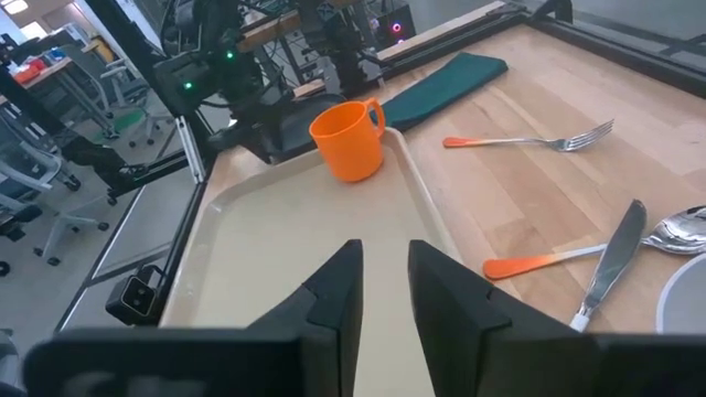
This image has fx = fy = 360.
Prompt: How should the jaws travel relative to themselves to get to the white bowl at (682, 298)? (Unit: mm) A rough figure will do. Use signs: + is left and down and forward.
Response: [-188, +76, +81]

Prompt: Would the gripper have to move left or right to meet the spoon?
Response: right

Prompt: My fingers vs the tray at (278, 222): how far apart, left to right? (Unit: mm) A rough figure will do. Positive means left.
Response: +121

